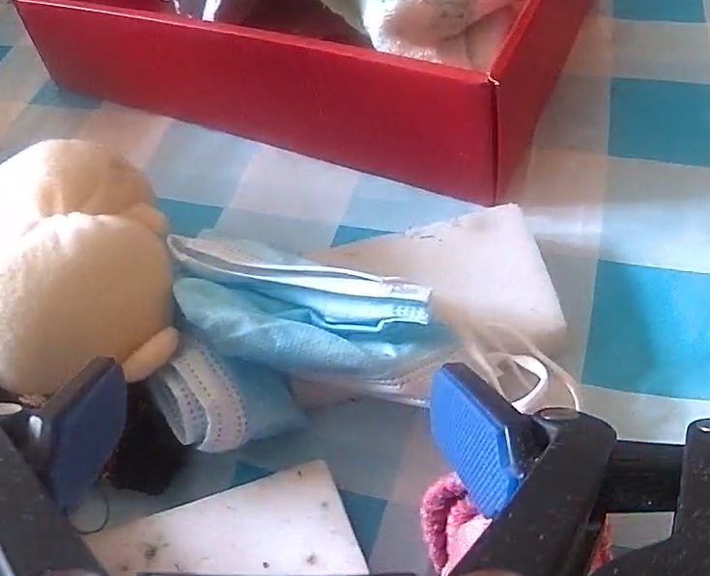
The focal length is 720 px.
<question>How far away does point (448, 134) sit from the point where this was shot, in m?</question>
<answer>0.27</answer>
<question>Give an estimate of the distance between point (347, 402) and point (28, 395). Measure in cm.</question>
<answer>11</answer>
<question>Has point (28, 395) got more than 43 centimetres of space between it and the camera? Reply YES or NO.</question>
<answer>NO</answer>
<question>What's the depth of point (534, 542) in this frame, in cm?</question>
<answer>7</answer>
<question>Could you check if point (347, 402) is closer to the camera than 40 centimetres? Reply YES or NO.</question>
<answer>YES</answer>
